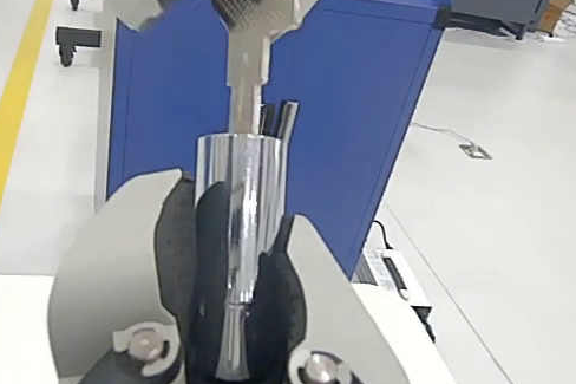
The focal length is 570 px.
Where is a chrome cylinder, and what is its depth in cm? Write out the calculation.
Location: (248, 164)
Endpoints: (233, 381), (242, 134)
Span in pixels = √((242 - 233)² + (381 - 134)²) = 247 px
True span ≈ 4.9 cm
Depth = focal length · true span / span in pixels = 570 · 4.9 / 247 = 11.3 cm
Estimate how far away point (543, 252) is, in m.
2.015
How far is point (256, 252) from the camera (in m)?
0.112
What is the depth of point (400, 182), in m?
2.272
